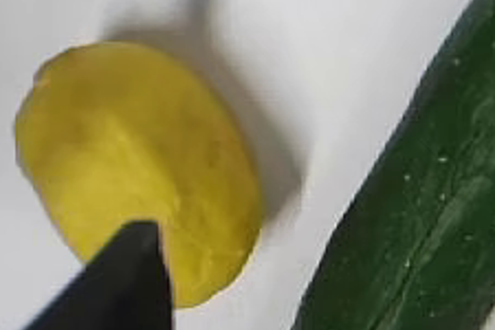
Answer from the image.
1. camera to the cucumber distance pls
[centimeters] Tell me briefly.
Somewhere near 23.1 centimetres.
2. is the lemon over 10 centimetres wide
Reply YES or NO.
NO
